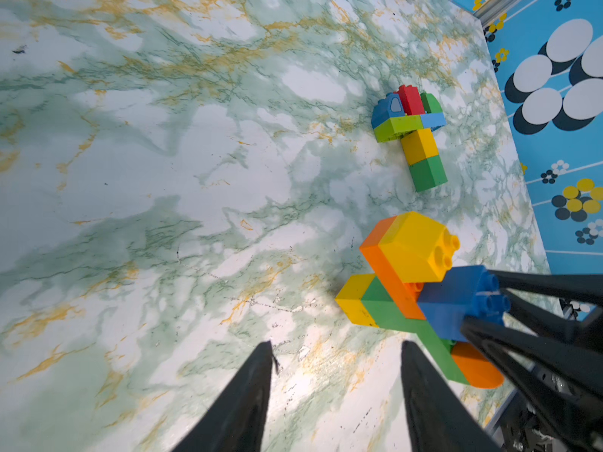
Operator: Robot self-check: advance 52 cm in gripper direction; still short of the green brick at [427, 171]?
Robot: no
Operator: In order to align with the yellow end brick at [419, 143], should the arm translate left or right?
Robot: Right, judging by the image.
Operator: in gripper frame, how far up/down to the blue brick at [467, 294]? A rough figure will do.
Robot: For the arm to point straight at the blue brick at [467, 294], its up/down shift in gripper coordinates is 2 cm down.
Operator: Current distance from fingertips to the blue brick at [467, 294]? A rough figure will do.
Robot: It measures 10 cm.
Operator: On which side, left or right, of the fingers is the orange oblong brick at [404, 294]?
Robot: That's right.
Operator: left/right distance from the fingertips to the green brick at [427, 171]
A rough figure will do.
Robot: It comes to 13 cm right.
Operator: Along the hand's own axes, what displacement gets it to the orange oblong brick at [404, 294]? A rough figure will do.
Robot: It's 5 cm right, 4 cm down and 7 cm forward in the gripper's frame.
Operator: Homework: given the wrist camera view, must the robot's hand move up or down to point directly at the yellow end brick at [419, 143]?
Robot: Up, in the image.
